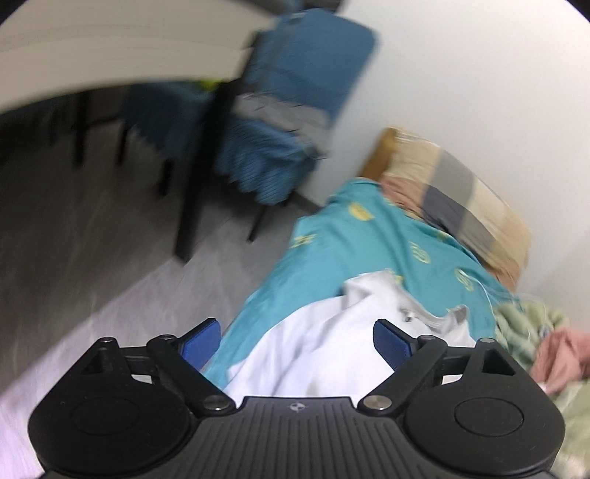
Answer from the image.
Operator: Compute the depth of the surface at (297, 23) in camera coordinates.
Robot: About 0.812 m
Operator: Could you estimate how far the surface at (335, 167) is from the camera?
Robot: About 1.133 m
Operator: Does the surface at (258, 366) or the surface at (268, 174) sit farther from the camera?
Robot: The surface at (268, 174)
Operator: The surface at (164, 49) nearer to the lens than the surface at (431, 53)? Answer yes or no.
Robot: Yes
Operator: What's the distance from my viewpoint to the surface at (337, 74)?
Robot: About 0.898 m
